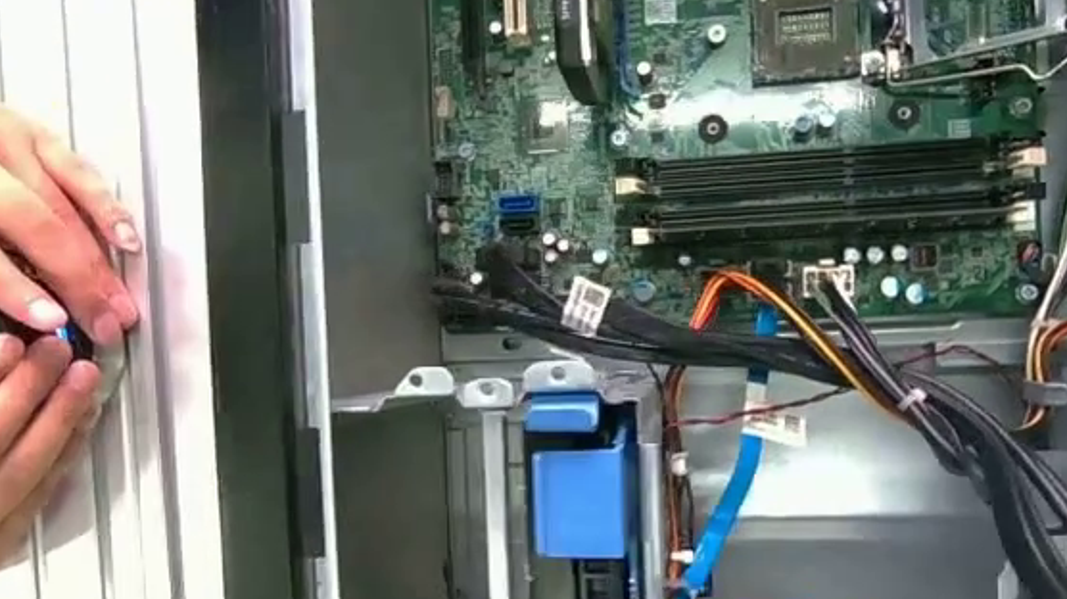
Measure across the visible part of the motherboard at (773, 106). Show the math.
True span ~ 24.5 cm
Edges: (434, 106), (1041, 106)
Apparent span = 1041 - 434 = 607 px
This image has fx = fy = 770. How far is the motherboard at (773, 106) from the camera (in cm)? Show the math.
Depth = focal length * true span / apparent span = 770 * 24.5 / 607 = 31.1 cm
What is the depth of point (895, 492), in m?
0.32
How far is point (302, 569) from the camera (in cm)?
18.4
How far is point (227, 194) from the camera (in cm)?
17.9
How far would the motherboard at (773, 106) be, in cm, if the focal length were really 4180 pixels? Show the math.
Depth = focal length * true span / apparent span = 4180 * 24.5 / 607 = 168.7 cm
